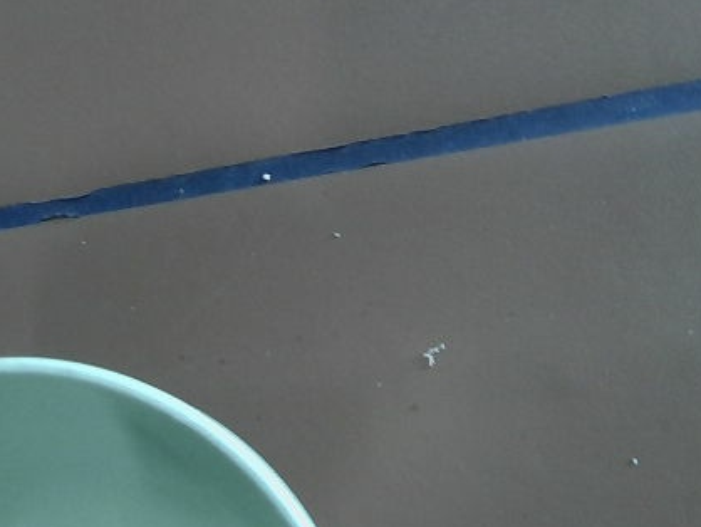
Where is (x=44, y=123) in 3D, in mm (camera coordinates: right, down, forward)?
(-128, -59, 318)

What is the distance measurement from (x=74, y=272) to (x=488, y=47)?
0.600 ft

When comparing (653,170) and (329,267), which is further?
(329,267)

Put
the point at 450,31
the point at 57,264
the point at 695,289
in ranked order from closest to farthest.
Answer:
the point at 695,289 → the point at 450,31 → the point at 57,264

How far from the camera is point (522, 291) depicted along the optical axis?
0.898 ft

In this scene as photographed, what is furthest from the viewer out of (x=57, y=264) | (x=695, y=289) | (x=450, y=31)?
(x=57, y=264)

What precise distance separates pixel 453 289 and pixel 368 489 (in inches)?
3.09

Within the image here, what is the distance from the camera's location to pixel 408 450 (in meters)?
0.28

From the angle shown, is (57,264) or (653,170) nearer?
(653,170)

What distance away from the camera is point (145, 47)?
0.31 metres

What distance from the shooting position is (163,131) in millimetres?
306

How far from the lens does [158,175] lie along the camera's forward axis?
0.31 meters

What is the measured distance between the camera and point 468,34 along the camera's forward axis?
0.928ft

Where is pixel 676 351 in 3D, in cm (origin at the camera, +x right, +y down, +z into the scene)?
(10.7, 2.9, 26.2)

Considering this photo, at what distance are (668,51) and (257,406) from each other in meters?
0.19

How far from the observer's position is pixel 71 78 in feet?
1.04

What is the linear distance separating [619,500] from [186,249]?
0.588 feet

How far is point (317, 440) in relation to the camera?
28.5cm

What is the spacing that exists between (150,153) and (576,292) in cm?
17.0

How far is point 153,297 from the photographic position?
30.3 cm

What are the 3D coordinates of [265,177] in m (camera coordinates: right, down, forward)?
(-0.033, -0.033, 0.296)

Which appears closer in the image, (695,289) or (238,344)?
(695,289)

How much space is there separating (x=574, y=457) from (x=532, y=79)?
13.0 cm
